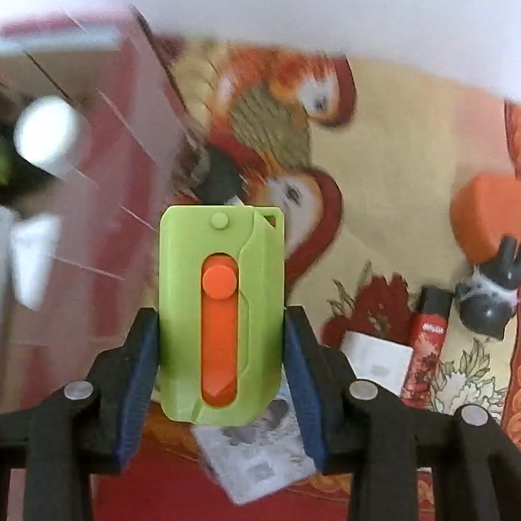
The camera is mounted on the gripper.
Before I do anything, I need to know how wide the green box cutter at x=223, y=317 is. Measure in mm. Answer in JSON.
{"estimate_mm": 37}
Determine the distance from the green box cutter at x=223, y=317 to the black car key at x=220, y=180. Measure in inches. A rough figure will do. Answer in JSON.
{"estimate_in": 8}
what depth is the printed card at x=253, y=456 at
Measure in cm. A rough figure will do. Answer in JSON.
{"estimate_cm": 24}
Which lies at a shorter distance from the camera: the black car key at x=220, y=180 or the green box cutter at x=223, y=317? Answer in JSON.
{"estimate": "green box cutter"}
